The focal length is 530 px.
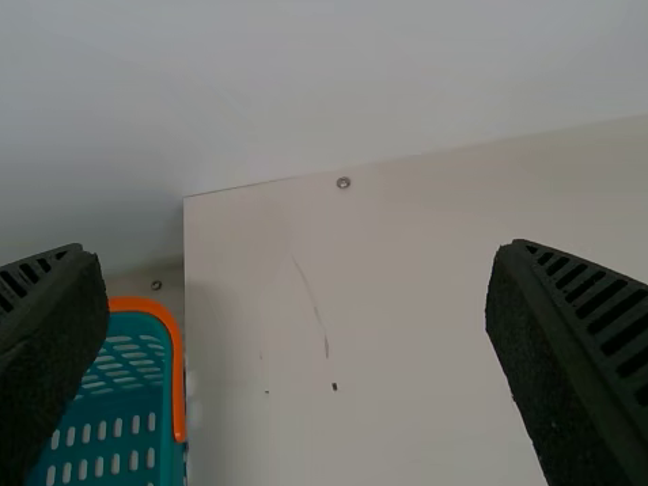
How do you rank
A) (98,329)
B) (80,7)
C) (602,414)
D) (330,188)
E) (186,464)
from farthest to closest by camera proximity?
(330,188) → (186,464) → (80,7) → (98,329) → (602,414)

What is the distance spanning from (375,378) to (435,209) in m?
0.177

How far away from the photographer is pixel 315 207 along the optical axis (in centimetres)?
54.2

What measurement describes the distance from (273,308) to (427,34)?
10.84 inches

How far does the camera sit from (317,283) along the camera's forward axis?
50.2 cm

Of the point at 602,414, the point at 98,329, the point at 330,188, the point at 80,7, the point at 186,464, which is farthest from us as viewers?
the point at 330,188

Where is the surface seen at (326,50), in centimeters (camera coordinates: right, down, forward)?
(0.2, -15.7, 42.5)

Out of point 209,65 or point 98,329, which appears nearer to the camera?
point 98,329

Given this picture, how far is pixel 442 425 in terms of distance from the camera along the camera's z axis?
0.430 metres

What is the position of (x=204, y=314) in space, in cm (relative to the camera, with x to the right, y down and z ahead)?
(-11.1, 6.6, 50.1)

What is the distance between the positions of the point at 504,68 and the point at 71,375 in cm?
46.2

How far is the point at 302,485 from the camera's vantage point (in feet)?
1.383

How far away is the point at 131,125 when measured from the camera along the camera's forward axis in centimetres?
46.6

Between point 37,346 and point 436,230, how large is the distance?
455 millimetres

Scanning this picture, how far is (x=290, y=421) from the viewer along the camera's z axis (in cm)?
44.6

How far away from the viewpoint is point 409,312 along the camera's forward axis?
0.478m

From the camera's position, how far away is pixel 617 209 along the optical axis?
1.650 ft

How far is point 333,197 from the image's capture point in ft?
1.789

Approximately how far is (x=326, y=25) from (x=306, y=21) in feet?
0.054

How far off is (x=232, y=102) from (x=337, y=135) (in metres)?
0.110

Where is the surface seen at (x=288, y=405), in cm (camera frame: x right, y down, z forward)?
(-2.9, 13.5, 45.2)

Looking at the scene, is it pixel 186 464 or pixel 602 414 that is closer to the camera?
pixel 602 414

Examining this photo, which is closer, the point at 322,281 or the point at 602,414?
the point at 602,414
